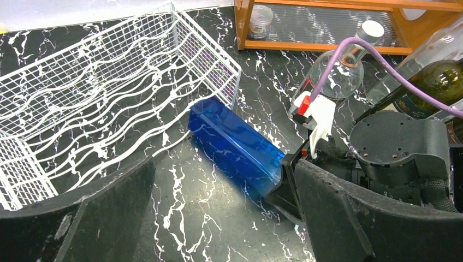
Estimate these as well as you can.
Q1. Does the end effector need a leftward or rightward shift to align with the bottle seen at (438, 79)?
A1. right

Q2. How far in front of the end effector tip, along its axis, is the bottle seen at (438, 79)? Measure in millimetres. No need to be exact.
A2. 219 mm

